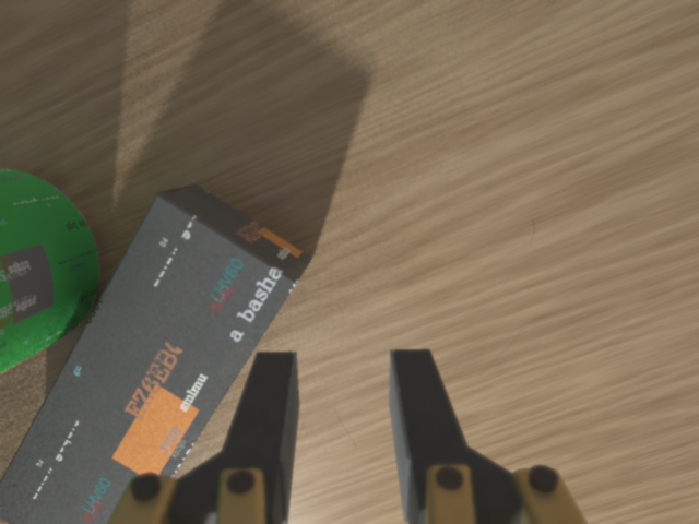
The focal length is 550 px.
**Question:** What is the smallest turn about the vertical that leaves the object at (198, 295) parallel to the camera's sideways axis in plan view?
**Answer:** about 58 degrees

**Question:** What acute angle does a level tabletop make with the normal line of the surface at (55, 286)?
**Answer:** about 0 degrees

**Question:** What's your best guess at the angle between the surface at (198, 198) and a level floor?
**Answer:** about 90 degrees

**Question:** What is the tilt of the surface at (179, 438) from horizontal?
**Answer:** about 0 degrees

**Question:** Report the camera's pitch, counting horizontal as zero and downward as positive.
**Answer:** about 77 degrees

